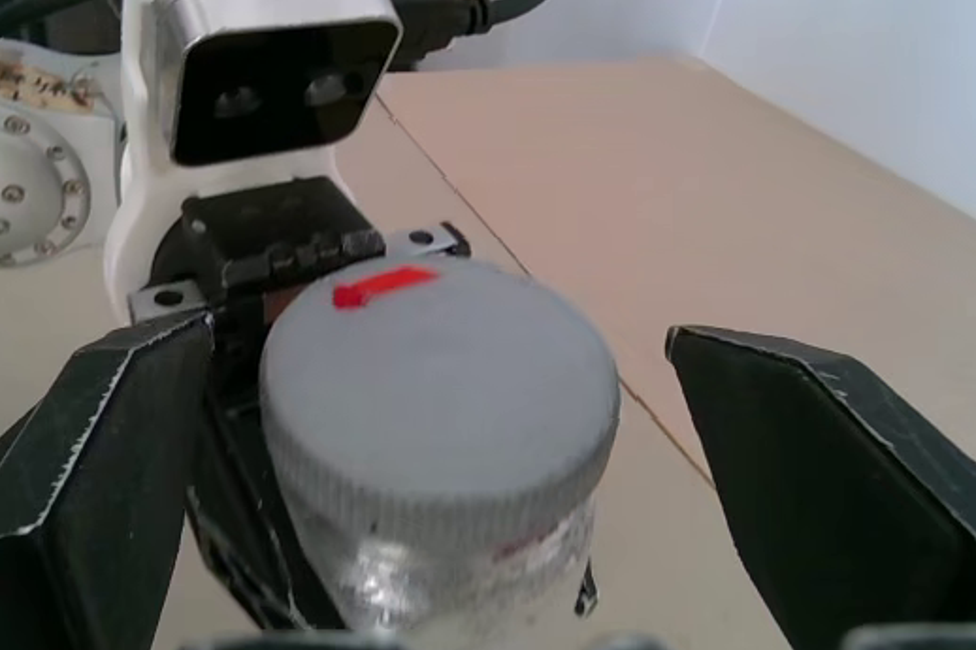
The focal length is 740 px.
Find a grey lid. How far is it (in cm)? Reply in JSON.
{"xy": [436, 379], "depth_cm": 9.7}
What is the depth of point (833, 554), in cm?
7.0
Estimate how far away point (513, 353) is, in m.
0.101
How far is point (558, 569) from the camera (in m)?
0.097
